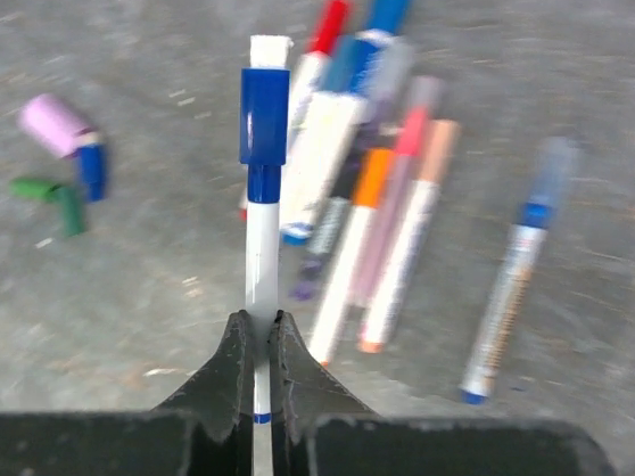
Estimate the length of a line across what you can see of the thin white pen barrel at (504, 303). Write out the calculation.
Physical size ~ 8.8 cm
Edges: (474, 393), (530, 227)
Apparent size = sqrt((530 - 474)**2 + (393 - 227)**2) = 175 px
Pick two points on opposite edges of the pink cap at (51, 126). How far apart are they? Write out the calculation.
Physical size ~ 2.8 cm
Edges: (38, 142), (67, 107)
Apparent size = sqrt((67 - 38)**2 + (142 - 107)**2) = 45 px
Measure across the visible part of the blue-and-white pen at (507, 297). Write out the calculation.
Physical size ~ 13.9 cm
Edges: (469, 403), (565, 138)
Apparent size = sqrt((565 - 469)**2 + (403 - 138)**2) = 282 px
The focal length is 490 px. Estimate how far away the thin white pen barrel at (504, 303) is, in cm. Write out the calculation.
Depth = focal length * physical size / apparent size = 490 * 8.8 / 175 = 24.6 cm
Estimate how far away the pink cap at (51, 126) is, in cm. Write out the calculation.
Depth = focal length * physical size / apparent size = 490 * 2.8 / 45 = 30.5 cm
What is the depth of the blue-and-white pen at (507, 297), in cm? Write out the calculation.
Depth = focal length * physical size / apparent size = 490 * 13.9 / 282 = 24.2 cm
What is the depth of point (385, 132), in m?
0.254
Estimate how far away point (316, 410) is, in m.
0.077
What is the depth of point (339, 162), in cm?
25.4
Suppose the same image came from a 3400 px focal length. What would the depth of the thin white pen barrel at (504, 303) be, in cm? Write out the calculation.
Depth = focal length * physical size / apparent size = 3400 * 8.8 / 175 = 171.0 cm
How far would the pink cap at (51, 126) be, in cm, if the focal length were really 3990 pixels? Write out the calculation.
Depth = focal length * physical size / apparent size = 3990 * 2.8 / 45 = 248.3 cm
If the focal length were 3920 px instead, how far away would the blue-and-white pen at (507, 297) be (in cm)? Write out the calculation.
Depth = focal length * physical size / apparent size = 3920 * 13.9 / 282 = 193.2 cm
